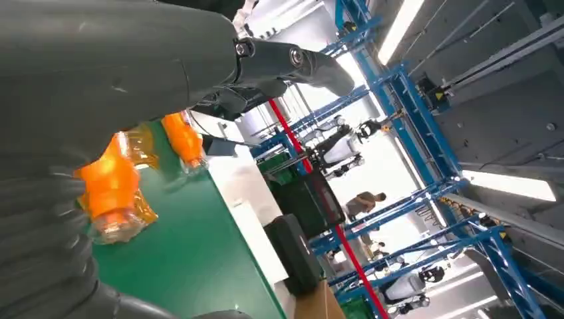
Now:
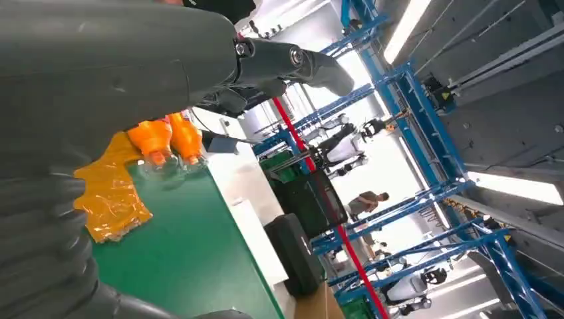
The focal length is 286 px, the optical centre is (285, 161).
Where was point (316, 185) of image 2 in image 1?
[313, 186]
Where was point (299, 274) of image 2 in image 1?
[299, 273]
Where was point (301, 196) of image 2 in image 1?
[299, 197]
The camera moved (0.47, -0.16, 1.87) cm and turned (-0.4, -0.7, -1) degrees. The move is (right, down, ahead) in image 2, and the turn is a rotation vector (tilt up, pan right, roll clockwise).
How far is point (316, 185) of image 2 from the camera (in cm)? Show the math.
Match in image 1: (313, 186)
Lens distortion: small
Corrected for the turn = (313, 186) rotated by (0.4, 0.7, 1) degrees = (316, 185)
Parallax in x = 316 − 316 = 0 px, too small to triangulate
Estimated depth ≈ 191.2 cm
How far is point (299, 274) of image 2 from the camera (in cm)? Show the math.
Match in image 1: (299, 273)
Lens distortion: small
Corrected for the turn = (299, 273) rotated by (0.4, 0.7, 1) degrees = (301, 271)
Parallax in y = 271 − 274 = -3 px, too small to triangulate
Estimated depth ≈ 90.2 cm
